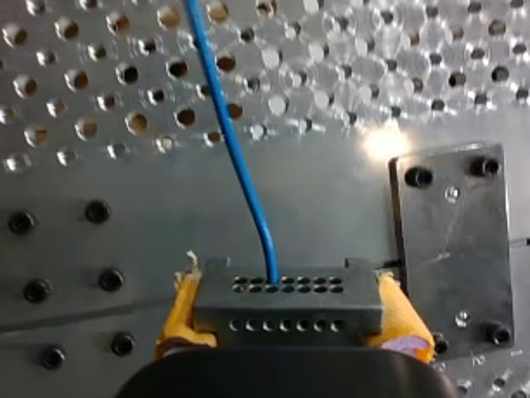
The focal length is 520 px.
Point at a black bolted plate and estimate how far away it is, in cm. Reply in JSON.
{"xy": [451, 243], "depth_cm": 23.9}
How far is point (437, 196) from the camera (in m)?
0.23
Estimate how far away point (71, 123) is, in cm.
21.4
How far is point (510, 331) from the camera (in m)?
0.25
